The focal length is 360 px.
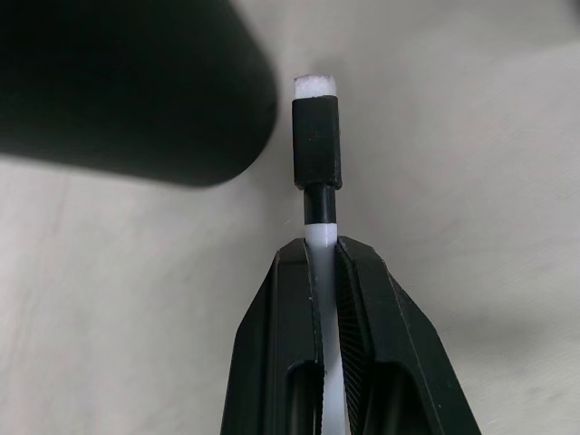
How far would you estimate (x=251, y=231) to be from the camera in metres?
0.12

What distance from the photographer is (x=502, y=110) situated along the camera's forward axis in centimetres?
10.2

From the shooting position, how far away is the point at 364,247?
8.7 centimetres

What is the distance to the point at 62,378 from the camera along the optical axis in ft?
0.48

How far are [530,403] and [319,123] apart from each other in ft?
0.30

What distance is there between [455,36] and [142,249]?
0.13 metres

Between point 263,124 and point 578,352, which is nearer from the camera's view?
point 578,352

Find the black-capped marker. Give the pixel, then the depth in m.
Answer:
(316,154), 0.096 m

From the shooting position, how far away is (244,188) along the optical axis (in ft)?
0.41

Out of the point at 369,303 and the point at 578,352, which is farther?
the point at 578,352

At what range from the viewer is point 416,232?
104 mm

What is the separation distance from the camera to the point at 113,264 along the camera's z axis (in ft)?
0.47

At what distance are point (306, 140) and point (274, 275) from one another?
0.04 metres

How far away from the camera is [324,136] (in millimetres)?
97

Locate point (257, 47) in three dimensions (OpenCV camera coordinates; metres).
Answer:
(-0.011, -0.059, 0.121)

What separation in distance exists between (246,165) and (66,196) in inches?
3.47

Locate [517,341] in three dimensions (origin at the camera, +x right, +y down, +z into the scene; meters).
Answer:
(0.060, 0.032, 0.092)

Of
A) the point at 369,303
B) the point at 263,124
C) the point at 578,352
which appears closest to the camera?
the point at 369,303
